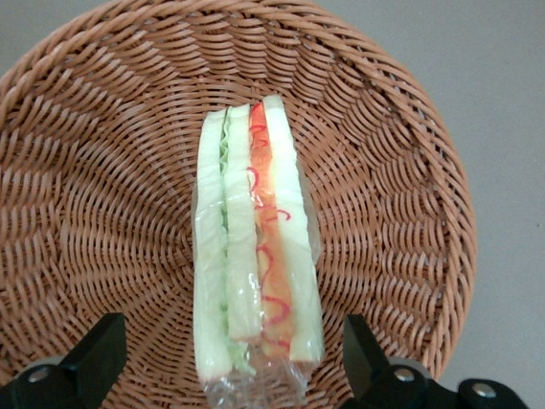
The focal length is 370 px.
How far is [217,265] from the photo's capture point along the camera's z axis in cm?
14.6

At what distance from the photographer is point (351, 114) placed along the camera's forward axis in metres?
0.222

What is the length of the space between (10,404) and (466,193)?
208 mm

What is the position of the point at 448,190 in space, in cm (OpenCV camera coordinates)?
(9.3, -0.8, 19.7)

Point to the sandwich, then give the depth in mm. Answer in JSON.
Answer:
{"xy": [255, 253], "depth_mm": 147}

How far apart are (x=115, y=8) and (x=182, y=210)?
0.122 metres

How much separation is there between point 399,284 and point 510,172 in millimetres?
113

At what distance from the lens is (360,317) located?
0.465 ft

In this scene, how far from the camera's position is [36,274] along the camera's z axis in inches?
9.31

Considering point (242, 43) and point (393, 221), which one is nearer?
point (242, 43)

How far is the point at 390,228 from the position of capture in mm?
240

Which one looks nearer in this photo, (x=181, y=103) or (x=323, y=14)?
(x=323, y=14)

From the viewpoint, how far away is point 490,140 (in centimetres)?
25.4

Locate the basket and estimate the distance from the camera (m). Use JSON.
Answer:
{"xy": [60, 168], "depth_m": 0.237}

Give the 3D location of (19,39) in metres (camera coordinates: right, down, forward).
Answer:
(-0.170, -0.111, 0.244)

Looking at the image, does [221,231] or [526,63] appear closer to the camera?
[221,231]

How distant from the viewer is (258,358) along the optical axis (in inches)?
5.26

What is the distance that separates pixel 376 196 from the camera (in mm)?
243

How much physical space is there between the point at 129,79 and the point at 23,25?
3.67 inches
